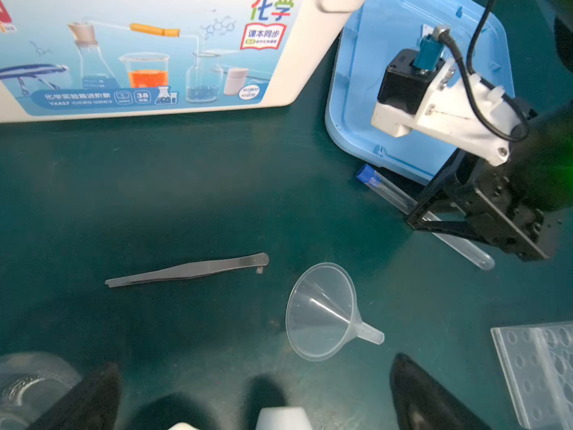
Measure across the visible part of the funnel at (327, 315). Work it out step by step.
True span ≈ 6.6 cm
Endpoints: (289, 339), (356, 299)
Span in pixels = √((356 − 289)² + (339 − 299)²) = 78 px
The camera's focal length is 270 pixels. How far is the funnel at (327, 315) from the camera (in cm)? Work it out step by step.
Distance = focal length × true span ÷ span in pixels = 270 × 6.6 ÷ 78 = 22.8 cm
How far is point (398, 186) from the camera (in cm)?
27.9
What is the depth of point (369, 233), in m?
0.254
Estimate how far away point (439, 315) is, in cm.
24.5
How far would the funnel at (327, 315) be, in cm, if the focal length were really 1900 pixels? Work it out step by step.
Distance = focal length × true span ÷ span in pixels = 1900 × 6.6 ÷ 78 = 160.8 cm
